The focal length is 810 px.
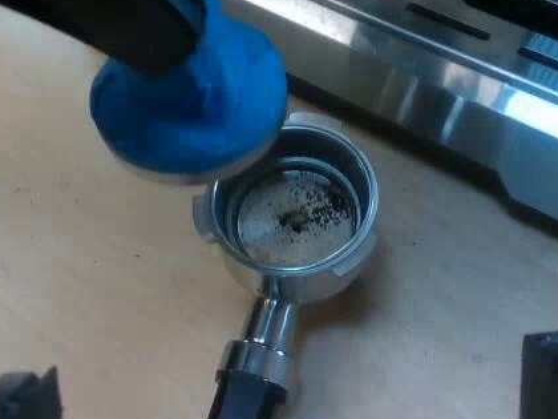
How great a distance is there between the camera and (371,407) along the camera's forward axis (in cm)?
30.1

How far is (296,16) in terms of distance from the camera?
0.342 m

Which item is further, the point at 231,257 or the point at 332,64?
the point at 332,64

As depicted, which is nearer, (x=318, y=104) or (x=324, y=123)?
(x=324, y=123)

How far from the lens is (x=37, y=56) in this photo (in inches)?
16.15

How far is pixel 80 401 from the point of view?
308 mm

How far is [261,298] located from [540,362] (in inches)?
7.48

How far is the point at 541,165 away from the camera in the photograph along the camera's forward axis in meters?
0.312

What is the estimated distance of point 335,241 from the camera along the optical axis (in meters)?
0.288

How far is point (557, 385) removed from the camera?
99 mm

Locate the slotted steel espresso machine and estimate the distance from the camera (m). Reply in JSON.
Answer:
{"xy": [464, 40], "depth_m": 0.324}

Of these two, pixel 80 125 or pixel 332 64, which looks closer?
pixel 332 64

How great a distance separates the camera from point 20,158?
1.228 ft

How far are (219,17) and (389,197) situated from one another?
0.596 ft

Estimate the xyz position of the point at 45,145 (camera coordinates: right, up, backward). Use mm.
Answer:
(-108, 30, -378)

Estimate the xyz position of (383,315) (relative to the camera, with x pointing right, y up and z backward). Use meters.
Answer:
(0.041, -0.042, -0.322)

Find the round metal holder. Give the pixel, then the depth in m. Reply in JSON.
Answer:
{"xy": [294, 214], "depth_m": 0.296}

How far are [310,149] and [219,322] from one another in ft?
0.265

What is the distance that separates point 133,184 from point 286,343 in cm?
11.9
